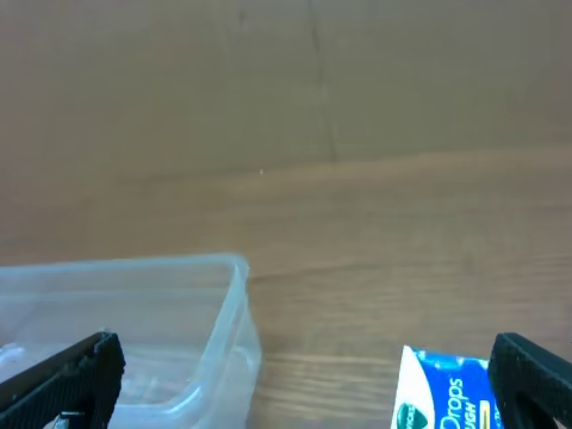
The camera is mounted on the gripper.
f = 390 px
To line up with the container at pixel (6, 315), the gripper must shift left.
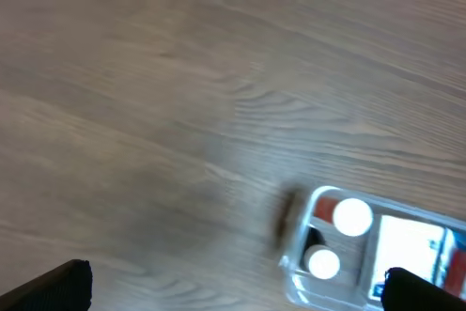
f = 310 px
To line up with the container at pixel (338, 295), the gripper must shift right.
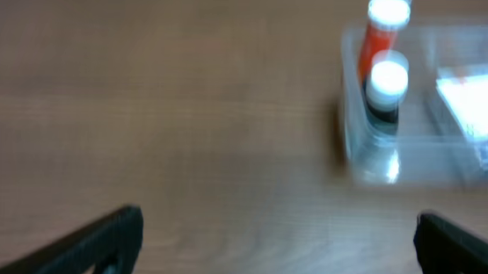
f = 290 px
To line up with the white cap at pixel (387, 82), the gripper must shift right.
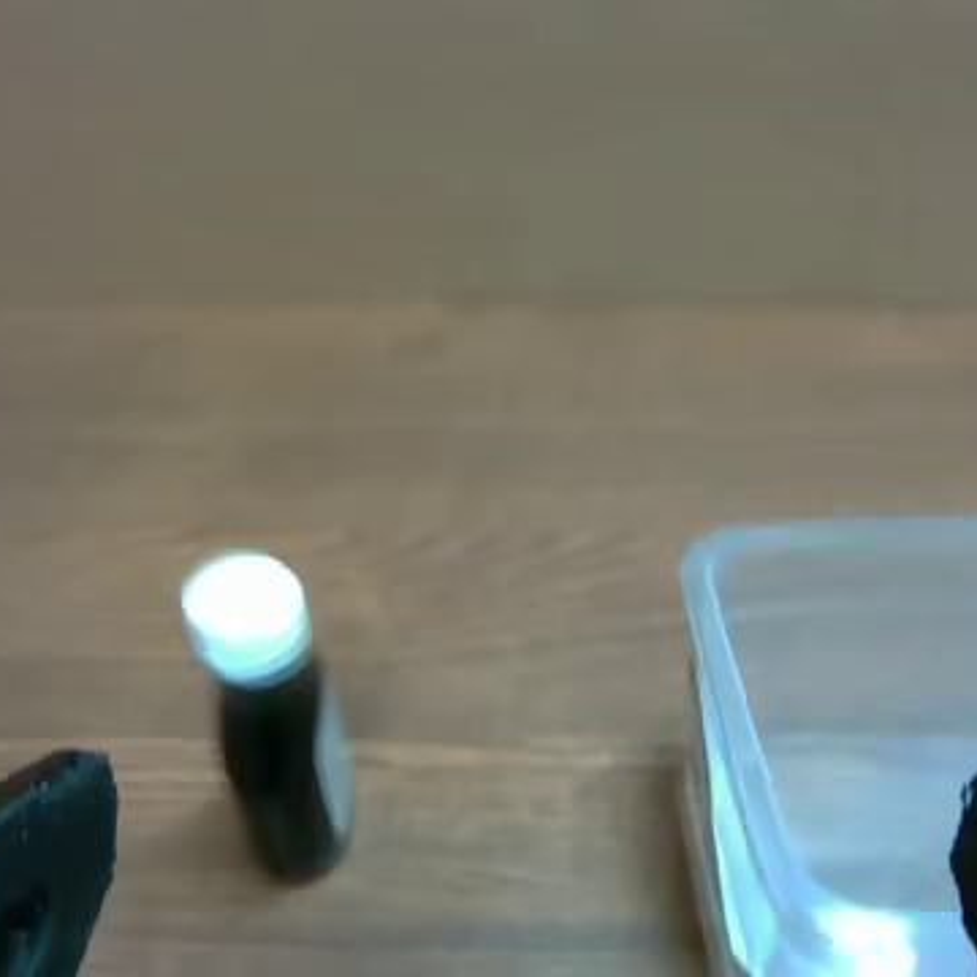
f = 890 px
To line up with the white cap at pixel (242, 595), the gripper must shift left.
